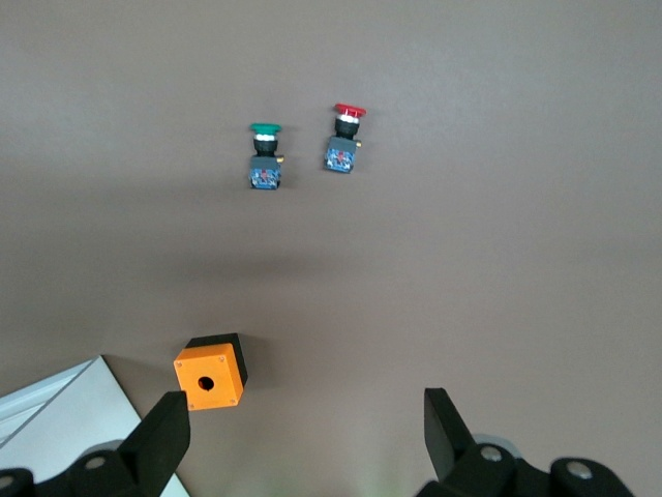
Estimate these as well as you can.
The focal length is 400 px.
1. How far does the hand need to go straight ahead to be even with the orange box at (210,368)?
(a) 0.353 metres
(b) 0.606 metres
a
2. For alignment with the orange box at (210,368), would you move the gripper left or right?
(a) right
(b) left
b
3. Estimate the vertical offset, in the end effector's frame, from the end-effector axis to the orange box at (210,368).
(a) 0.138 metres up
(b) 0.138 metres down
b
